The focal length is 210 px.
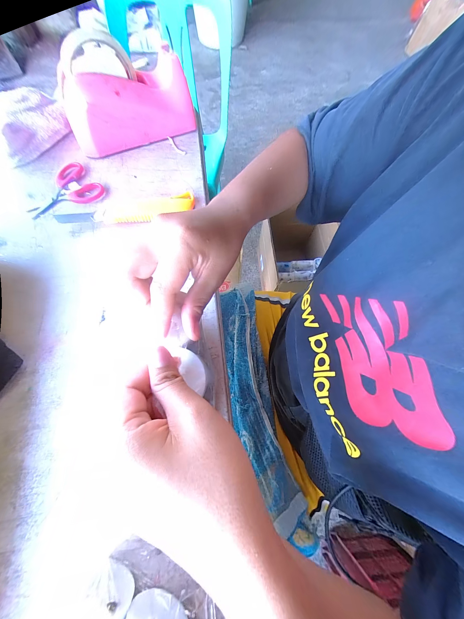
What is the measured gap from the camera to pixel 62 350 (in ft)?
0.838

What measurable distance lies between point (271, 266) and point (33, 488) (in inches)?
29.30

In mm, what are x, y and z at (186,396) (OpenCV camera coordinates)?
(-27, 51, 125)

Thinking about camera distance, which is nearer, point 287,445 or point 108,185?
point 108,185

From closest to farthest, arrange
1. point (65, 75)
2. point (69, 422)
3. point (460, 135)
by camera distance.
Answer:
1. point (460, 135)
2. point (69, 422)
3. point (65, 75)

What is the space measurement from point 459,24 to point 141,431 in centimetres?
33.6

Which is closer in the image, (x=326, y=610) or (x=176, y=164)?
(x=326, y=610)

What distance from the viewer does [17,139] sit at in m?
0.330

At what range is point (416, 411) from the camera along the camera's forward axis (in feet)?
0.555

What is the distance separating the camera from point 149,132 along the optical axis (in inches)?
13.82

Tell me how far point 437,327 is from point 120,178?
0.443 m

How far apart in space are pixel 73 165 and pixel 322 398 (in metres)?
0.499

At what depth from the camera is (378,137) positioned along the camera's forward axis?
7.74 inches

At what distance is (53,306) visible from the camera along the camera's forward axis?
27.4cm

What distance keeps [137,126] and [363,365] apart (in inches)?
18.43

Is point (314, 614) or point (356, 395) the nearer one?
point (314, 614)

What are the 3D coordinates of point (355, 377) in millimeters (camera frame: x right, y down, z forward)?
(132, 73, 228)

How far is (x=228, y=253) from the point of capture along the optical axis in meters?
0.177

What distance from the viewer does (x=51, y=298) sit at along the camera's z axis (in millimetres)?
278

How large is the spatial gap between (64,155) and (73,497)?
48.3 centimetres

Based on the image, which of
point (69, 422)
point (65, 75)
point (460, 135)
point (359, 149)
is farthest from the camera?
point (65, 75)

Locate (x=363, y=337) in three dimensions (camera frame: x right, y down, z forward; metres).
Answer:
(0.139, 0.030, 0.224)

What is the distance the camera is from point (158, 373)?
0.452 ft
